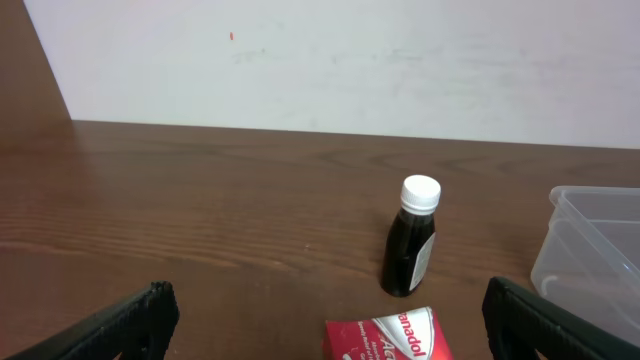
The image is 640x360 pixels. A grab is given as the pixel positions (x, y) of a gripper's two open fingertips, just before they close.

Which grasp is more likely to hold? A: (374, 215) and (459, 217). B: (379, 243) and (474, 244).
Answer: A

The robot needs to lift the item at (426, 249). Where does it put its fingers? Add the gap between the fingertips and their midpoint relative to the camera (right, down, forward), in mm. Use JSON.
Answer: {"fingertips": [[385, 210], [447, 224]], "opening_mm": 51, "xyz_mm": [77, 30, 269]}

